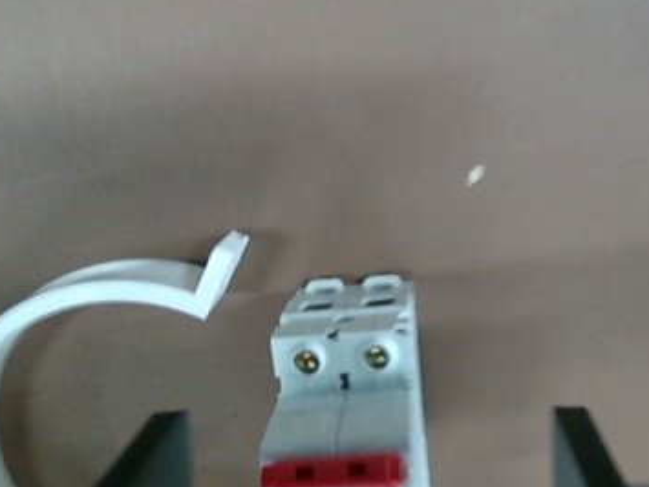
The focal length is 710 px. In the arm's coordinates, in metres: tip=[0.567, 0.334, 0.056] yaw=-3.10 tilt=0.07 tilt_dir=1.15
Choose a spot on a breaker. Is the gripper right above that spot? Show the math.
Breaker: at (346, 453)
Spot straight below the gripper: (371, 429)
Error right in the image ≈ -0.005 m
Error up in the image ≈ -0.002 m
Image right, in the arm's axes = (cos(yaw), sin(yaw)) = (cos(-3.10), sin(-3.10)) = (-0.999, -0.042)
Image up, in the arm's axes = (-sin(yaw), cos(yaw)) = (0.042, -0.999)
Move = error right × image right + error up × image up = -0.005 × (-0.999, -0.042) + (-0.002) × (0.042, -0.999) = (0.005, 0.002) m
Goal = tip + move = (0.567, 0.334) + (0.005, 0.002) = (0.572, 0.336) m
Distance to move = √(0.005² + 0.002²) = 0.005 m
Lined up (within 0.02 m)? 0.005 < 0.02, so yes
